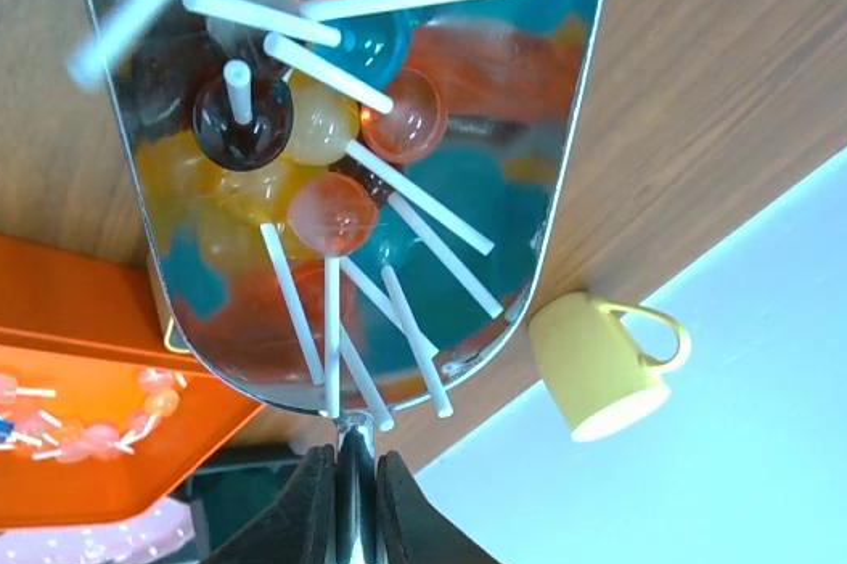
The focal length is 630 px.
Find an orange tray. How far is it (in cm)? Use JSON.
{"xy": [58, 320], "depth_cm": 26.7}
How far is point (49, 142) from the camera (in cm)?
24.3
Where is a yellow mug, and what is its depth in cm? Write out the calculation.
Pixel: (601, 380)
Opposite edges: (584, 293), (645, 415)
Size in pixels = sqrt((645 - 584)^2 + (415 - 293)^2) = 136 px
Actual size: about 10.8 cm
Distance = focal length * actual size / size in pixels = 630 * 10.8 / 136 = 50.0 cm
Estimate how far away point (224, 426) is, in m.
0.388
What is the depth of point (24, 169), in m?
0.249
